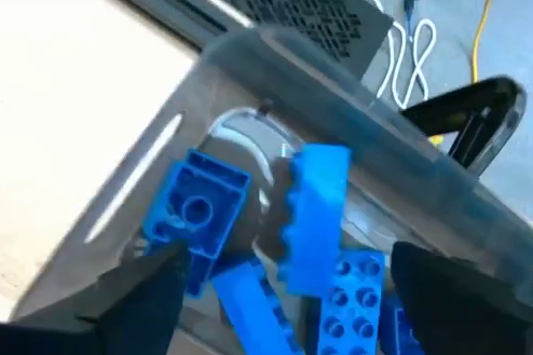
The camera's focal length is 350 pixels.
Prompt: If a tracker's offset is estimated x minus true x (rightward positive), and it put the estimate on the long blue brick at [196, 206] when the truth was the blue block at [316, 196], is the offset positive or negative?
Response: negative

Prompt: To pass between the long blue brick at [196, 206] and the blue block at [316, 196] without going around either, which side of the long blue brick at [196, 206] should the fingers skim past, right or left?
Response: right

